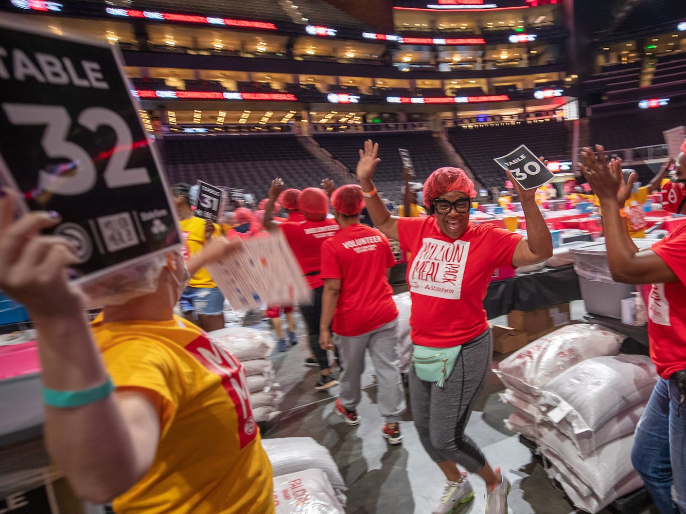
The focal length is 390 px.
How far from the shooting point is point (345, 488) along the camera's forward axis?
2045 mm

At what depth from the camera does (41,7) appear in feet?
63.4

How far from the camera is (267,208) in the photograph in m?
2.56

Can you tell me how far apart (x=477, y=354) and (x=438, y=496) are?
0.97 metres

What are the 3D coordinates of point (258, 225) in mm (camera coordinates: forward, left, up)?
(2739, 594, 222)

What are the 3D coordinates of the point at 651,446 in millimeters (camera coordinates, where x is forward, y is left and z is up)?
(1580, -1296, -796)

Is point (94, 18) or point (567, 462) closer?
point (567, 462)

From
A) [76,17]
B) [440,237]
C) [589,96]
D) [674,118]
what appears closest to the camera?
[440,237]

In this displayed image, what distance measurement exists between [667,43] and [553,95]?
11229mm

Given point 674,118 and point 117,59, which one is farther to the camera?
point 674,118

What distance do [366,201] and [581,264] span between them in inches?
72.7

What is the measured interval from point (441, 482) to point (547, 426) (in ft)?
2.31

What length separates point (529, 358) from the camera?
96.8 inches

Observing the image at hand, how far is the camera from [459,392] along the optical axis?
182 centimetres

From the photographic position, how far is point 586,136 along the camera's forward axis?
2792 centimetres

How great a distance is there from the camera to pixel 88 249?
61cm

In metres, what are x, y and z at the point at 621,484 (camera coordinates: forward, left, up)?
(1.89, -1.40, -1.14)

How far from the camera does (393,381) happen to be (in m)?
2.74

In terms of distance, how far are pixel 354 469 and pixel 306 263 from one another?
1.65 meters

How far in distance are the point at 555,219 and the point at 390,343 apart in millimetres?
6472

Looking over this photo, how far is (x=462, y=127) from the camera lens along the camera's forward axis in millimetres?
30548

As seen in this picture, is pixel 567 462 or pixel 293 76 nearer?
pixel 567 462

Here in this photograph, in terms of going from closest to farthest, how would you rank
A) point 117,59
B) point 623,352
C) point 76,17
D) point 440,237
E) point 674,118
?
point 117,59, point 440,237, point 623,352, point 76,17, point 674,118
